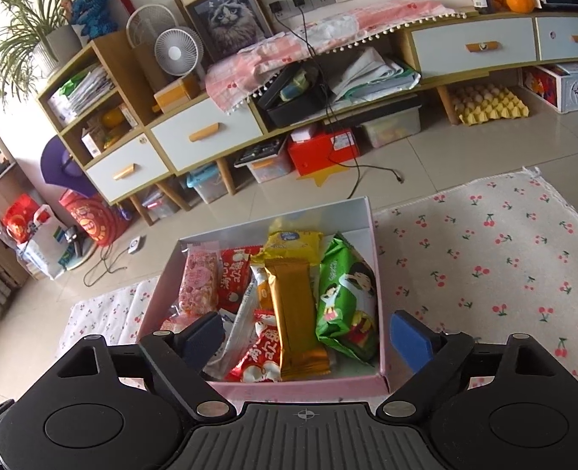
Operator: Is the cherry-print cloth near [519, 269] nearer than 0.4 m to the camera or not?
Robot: yes
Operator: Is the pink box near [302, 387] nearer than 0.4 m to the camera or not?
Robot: yes
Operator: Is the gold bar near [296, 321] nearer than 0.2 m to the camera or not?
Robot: no
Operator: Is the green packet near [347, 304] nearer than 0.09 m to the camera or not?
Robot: no
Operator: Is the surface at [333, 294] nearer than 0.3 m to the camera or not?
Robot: yes
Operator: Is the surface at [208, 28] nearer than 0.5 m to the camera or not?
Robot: no
